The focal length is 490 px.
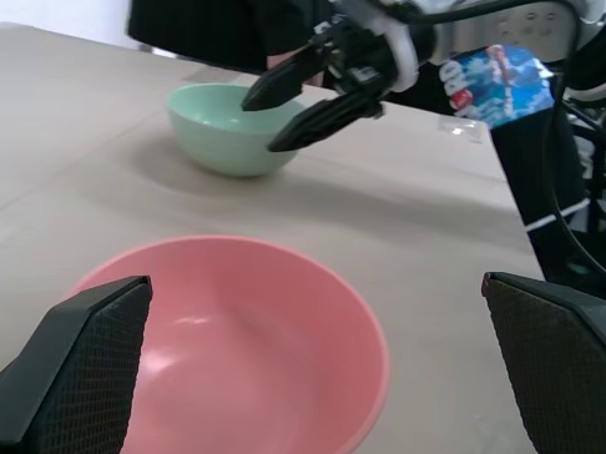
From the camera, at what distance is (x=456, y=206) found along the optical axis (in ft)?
1.533

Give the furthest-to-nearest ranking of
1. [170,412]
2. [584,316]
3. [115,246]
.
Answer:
[115,246] → [170,412] → [584,316]

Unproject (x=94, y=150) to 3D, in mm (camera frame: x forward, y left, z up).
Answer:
(443, 191, 70)

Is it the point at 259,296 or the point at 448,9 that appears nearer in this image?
the point at 259,296

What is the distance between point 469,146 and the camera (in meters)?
0.635

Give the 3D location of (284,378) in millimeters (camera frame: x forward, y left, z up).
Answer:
(242, 9, -76)

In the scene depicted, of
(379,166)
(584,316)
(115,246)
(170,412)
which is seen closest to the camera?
(584,316)

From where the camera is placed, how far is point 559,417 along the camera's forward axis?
77mm

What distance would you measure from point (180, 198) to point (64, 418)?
34.1 cm

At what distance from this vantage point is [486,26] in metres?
0.351

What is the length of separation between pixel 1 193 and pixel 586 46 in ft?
1.433

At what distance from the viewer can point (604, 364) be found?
0.222ft

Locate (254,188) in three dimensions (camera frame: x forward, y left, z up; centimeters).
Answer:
(42.7, 4.2, 3.3)

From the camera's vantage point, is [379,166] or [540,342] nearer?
[540,342]

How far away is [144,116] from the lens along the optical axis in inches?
20.89

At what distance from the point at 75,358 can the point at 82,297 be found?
2.1 cm

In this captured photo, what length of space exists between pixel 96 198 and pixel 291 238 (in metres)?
0.153

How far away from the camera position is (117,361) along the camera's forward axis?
80 millimetres

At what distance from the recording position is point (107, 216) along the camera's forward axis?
35.3 centimetres

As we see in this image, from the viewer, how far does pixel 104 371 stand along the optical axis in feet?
0.242

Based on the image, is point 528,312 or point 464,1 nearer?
point 528,312

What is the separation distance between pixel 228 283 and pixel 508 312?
0.187m

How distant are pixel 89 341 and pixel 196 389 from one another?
6.85 inches
